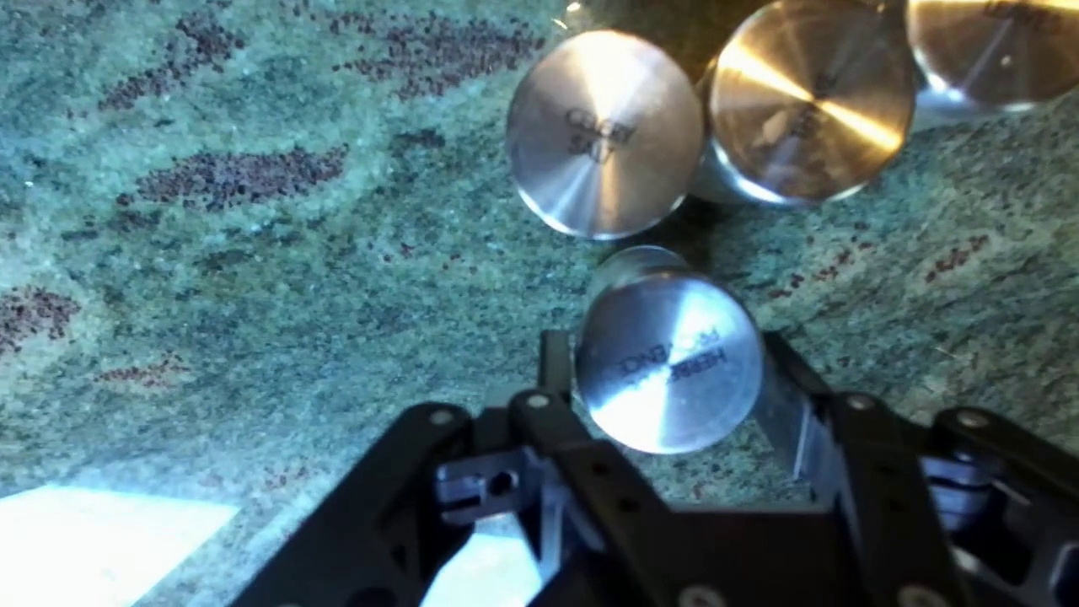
Before I do anything, I need to know how wide the spice jar is. (Unit: m) Leave out the unit.
0.047
Please tell me the depth of the spice jar as seen from the camera. (Unit: m) Leave out the unit.
0.155
